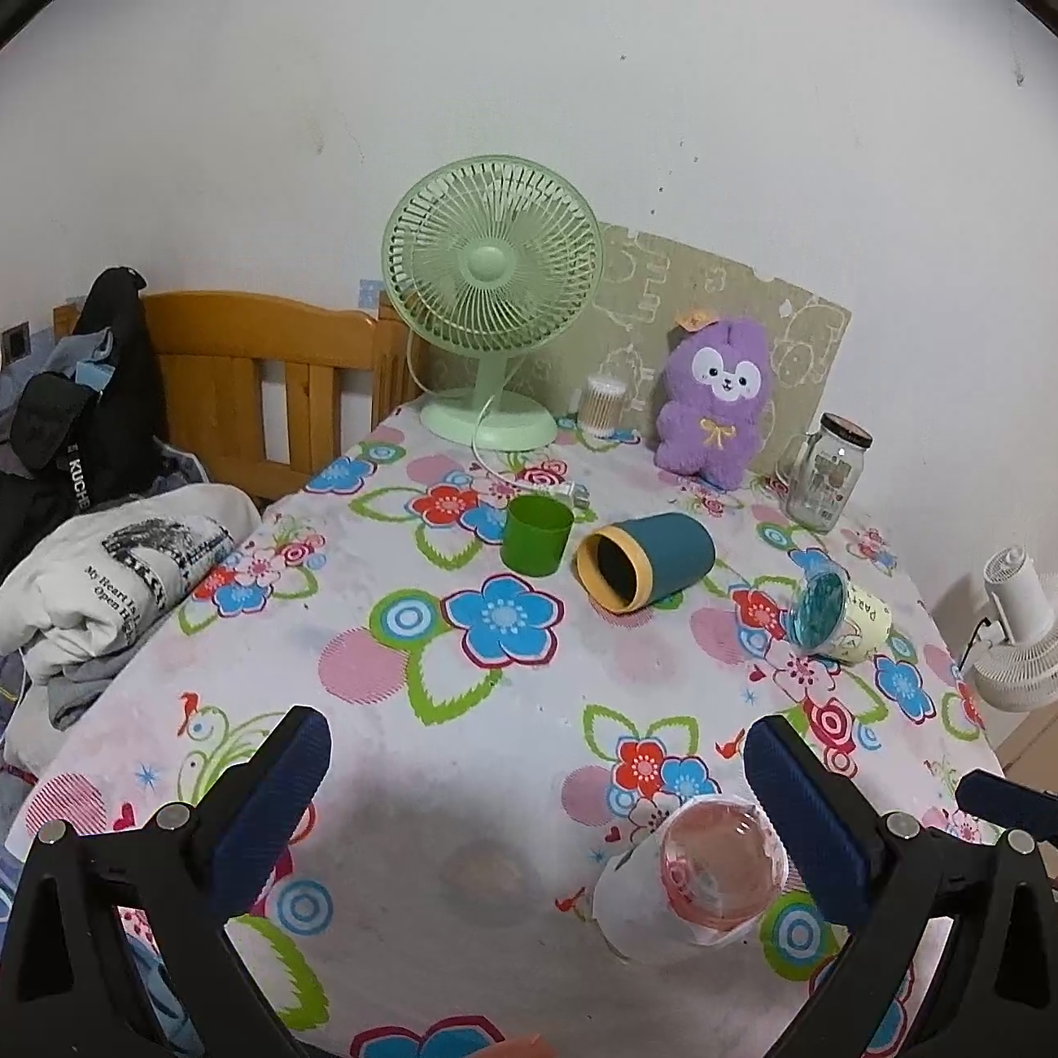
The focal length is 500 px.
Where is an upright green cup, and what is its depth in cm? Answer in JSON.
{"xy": [536, 535], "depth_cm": 37.2}
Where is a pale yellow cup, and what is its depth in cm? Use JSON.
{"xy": [841, 623], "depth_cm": 33.6}
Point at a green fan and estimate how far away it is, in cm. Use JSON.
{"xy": [489, 290], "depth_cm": 42.0}
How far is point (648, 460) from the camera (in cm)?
62.8
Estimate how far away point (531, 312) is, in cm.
44.5
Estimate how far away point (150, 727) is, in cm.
21.6
